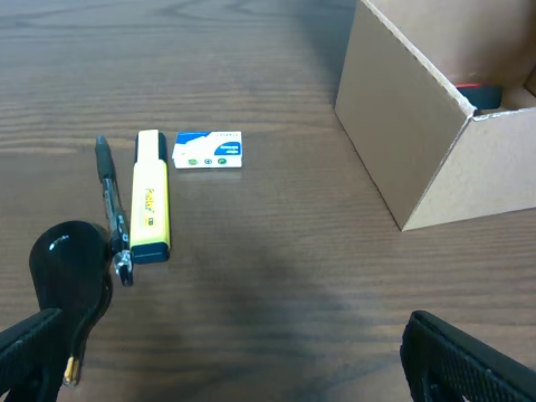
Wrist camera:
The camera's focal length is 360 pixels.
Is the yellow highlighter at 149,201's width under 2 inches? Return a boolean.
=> true
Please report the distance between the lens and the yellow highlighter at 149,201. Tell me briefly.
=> Roughly 9.8 inches from the viewpoint.
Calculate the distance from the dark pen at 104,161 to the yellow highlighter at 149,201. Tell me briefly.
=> approx 2.5 inches
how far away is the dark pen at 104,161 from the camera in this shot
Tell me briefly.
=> 11.1 inches from the camera.
